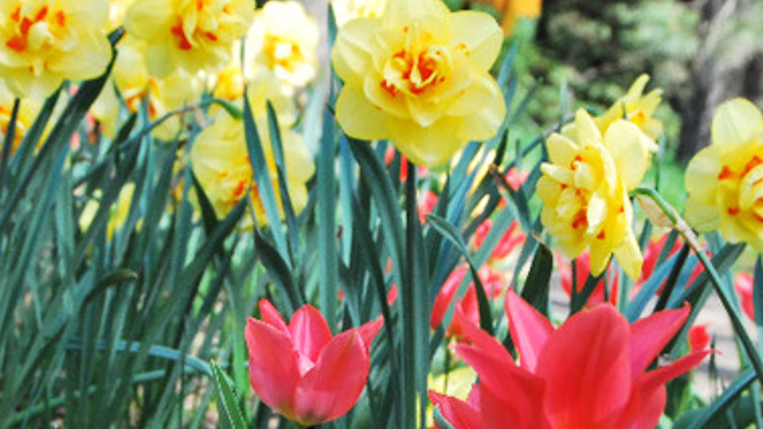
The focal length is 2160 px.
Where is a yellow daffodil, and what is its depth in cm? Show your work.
Location: (419, 77)
Endpoints: (336, 43), (502, 110)
Span in pixels = sqrt((502 - 336)^2 + (110 - 43)^2) = 179 px
True span: about 8.6 cm
Depth = focal length * true span / span in pixels = 2160 * 8.6 / 179 = 103.8 cm
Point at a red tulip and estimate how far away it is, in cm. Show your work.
Location: (573, 387)
Endpoints: (448, 419), (707, 353)
Span in pixels = sqrt((707 - 448)^2 + (419 - 353)^2) = 267 px
True span: about 9.0 cm
Depth = focal length * true span / span in pixels = 2160 * 9.0 / 267 = 72.8 cm
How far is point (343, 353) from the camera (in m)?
0.879
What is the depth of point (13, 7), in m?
1.225
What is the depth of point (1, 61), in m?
1.210
